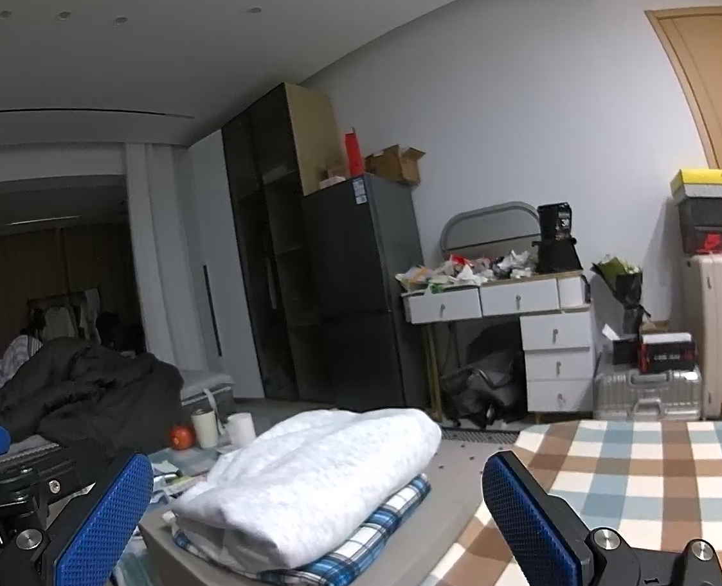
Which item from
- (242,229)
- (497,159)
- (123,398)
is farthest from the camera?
(242,229)

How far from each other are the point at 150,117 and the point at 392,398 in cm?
251.0

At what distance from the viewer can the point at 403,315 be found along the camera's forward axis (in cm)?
202.3

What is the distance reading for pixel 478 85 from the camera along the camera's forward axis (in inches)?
80.76

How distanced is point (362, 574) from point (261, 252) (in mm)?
2392

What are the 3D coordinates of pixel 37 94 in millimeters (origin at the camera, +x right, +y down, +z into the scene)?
(-1877, -1295, 1564)

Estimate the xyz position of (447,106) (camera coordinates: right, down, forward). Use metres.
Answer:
(0.543, -1.131, 2.175)

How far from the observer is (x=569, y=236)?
157.4 centimetres

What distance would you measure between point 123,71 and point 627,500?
2.77 m

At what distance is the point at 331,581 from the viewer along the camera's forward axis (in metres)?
0.24

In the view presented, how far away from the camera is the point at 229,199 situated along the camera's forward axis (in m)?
2.60

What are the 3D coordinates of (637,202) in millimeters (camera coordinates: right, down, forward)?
(1447, -506, 1658)

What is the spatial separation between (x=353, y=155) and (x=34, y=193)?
2.52 meters

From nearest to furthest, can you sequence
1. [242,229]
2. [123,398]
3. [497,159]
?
[123,398] → [497,159] → [242,229]

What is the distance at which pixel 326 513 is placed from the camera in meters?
0.27

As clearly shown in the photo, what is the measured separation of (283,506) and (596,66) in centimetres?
245.7

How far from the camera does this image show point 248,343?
2.62 meters

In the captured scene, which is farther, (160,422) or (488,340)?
(488,340)

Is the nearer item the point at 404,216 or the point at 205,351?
the point at 404,216

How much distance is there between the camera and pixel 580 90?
174.4cm

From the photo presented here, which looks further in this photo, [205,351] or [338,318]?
[205,351]

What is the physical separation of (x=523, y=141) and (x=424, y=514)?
6.924 ft

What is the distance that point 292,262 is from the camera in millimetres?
2378
